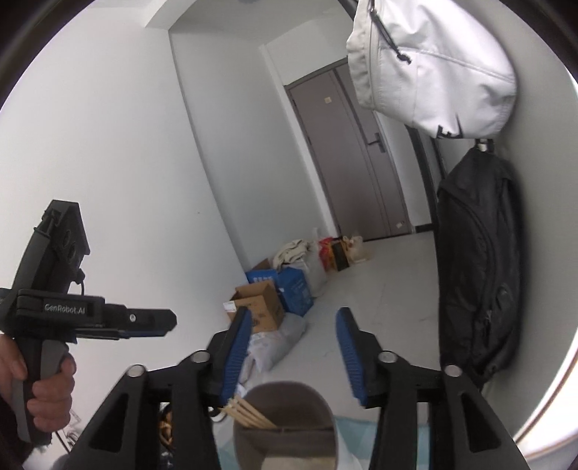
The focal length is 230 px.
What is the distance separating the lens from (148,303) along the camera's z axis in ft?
2.932

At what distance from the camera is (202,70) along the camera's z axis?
4.615 ft

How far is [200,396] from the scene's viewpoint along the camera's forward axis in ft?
0.192

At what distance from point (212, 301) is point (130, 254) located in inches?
20.67

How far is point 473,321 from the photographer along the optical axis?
0.249 m

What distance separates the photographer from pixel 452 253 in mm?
286

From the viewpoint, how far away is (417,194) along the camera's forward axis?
2012 mm

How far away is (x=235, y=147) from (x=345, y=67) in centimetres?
152.1

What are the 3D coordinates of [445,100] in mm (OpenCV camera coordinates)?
(190, -172, 197)

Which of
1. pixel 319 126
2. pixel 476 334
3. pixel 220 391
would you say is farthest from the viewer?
pixel 319 126

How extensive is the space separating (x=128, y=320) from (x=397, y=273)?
165.3 centimetres

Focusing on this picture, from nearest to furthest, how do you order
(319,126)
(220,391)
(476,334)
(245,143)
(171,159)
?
(220,391), (476,334), (171,159), (245,143), (319,126)

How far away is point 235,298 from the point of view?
4.037ft

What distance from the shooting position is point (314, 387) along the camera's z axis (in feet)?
2.611

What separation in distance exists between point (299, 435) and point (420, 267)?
5.227 feet

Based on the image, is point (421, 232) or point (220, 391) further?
point (421, 232)

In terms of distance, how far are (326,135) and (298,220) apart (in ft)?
3.361

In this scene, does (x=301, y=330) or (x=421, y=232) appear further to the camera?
(x=421, y=232)

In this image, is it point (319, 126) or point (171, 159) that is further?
point (319, 126)

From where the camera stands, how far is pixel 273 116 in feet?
6.949

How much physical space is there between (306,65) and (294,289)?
240.0 centimetres

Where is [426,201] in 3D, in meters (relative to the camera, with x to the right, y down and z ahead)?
(1.368, -0.363, 1.984)

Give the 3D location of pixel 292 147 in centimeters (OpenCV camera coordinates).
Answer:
(3.7, -92.3, 230.2)
